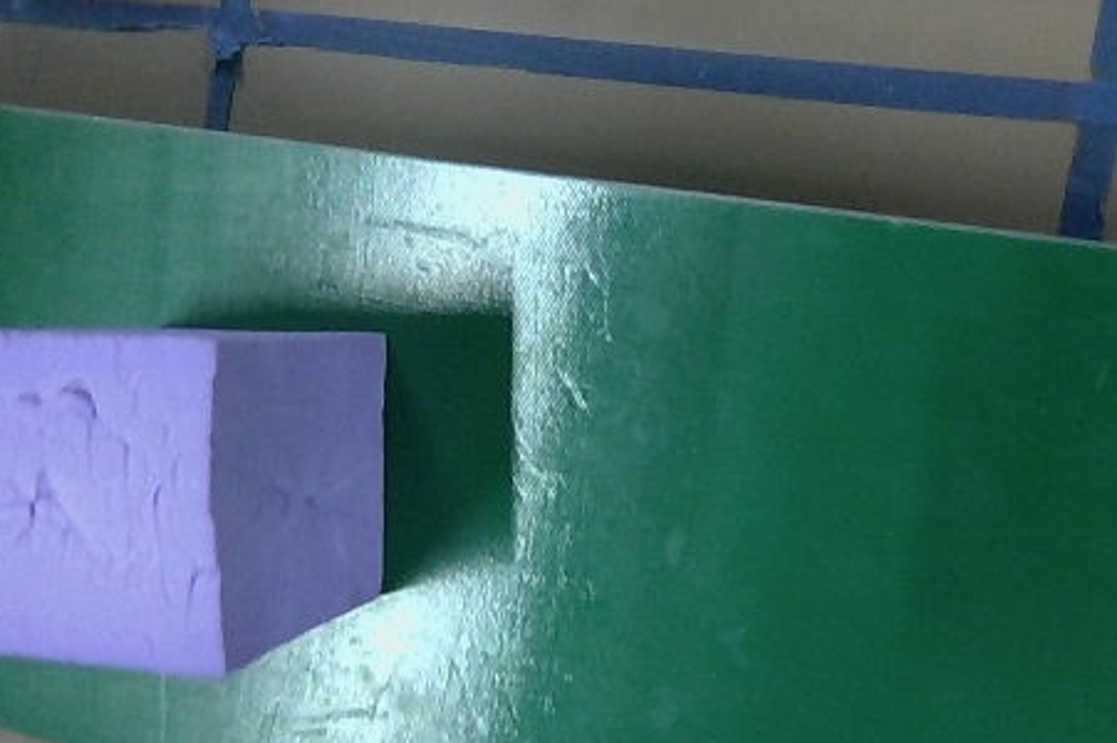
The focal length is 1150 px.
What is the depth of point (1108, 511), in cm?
20.6
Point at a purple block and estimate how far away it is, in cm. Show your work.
Position in the image: (167, 494)
Edge pixels: (158, 671), (163, 332)
Size in the image = sqrt((163 - 158)^2 + (671 - 332)^2) = 339 px
Real size ≈ 5.9 cm
Distance from the camera = focal length * real size / size in the image = 1150 * 5.9 / 339 = 20.0 cm
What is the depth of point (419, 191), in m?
0.233
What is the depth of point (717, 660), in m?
0.225
